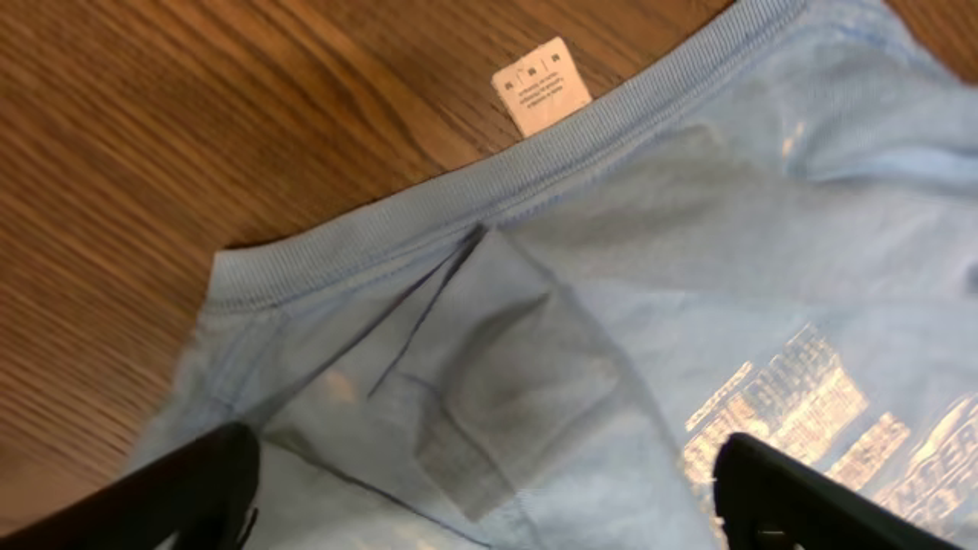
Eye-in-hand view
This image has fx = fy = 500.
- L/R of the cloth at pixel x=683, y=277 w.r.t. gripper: right
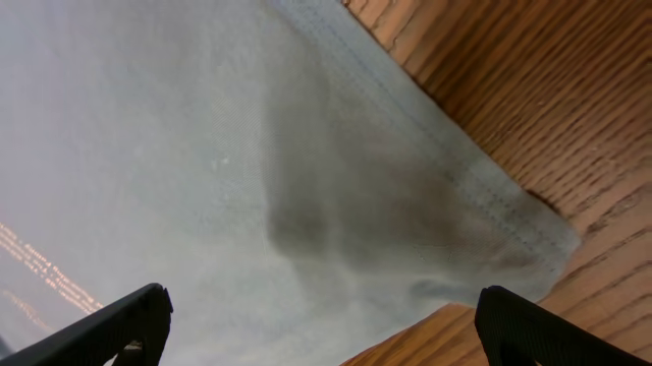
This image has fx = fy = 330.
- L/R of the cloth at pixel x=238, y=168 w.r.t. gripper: left
